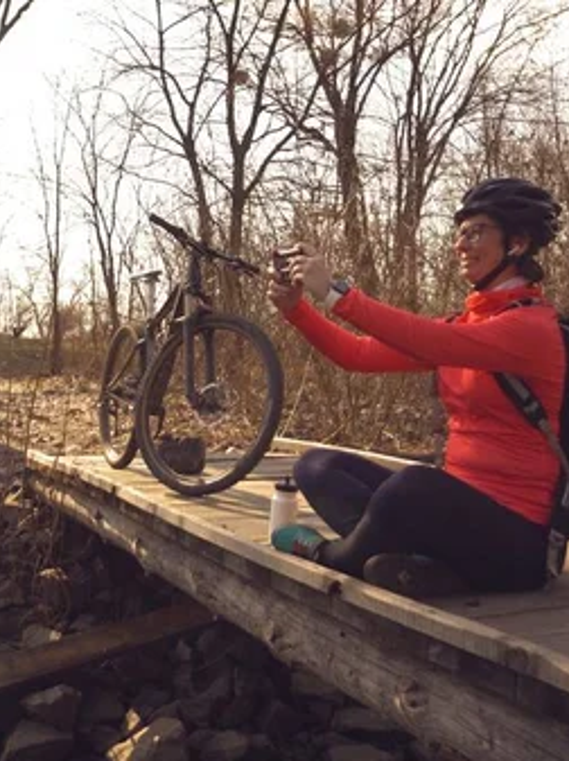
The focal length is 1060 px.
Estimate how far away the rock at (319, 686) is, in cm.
516.4
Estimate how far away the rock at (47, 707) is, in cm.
487.1
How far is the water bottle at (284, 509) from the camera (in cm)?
373.6
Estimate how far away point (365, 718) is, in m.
4.72
